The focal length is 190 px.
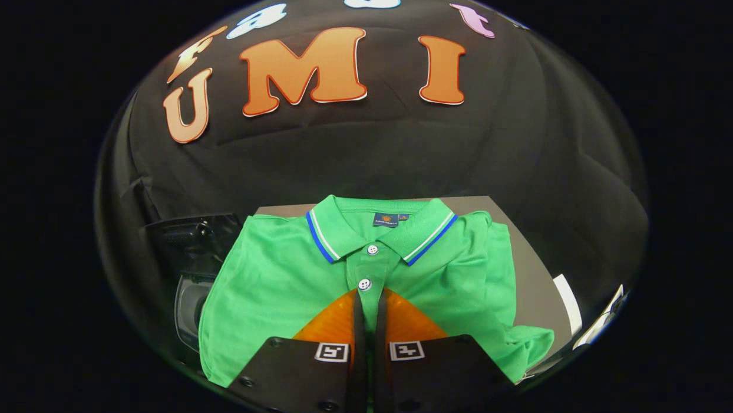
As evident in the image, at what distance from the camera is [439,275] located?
156 millimetres

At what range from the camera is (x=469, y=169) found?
2.080 ft

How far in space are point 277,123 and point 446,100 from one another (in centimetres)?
54.1

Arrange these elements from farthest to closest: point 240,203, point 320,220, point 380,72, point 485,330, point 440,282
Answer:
point 240,203 → point 380,72 → point 320,220 → point 440,282 → point 485,330

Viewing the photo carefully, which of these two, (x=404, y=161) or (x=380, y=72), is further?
(x=404, y=161)

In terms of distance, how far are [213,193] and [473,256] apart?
913mm

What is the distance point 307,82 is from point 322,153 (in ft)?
0.90

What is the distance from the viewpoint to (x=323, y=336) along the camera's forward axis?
7.6 centimetres

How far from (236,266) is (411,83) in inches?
24.94

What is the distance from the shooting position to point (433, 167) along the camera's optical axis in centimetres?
63.0

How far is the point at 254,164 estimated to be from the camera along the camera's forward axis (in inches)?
22.63

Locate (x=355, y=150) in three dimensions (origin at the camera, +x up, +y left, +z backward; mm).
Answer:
(206, 35, -581)

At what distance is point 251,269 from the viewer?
16.8cm

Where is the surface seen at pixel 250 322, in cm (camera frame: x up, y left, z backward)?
(-11.6, 10.4, -11.1)

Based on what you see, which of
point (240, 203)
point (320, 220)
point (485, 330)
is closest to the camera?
point (485, 330)

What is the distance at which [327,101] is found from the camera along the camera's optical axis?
0.47 meters

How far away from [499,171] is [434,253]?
71.2 cm

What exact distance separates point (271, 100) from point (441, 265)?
0.63m

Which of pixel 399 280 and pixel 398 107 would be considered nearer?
pixel 399 280

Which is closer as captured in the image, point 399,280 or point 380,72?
point 399,280

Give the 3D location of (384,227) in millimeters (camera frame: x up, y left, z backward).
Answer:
(-27, -20, -212)

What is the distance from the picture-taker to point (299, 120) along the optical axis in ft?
1.64

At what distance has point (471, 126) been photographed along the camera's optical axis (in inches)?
20.66
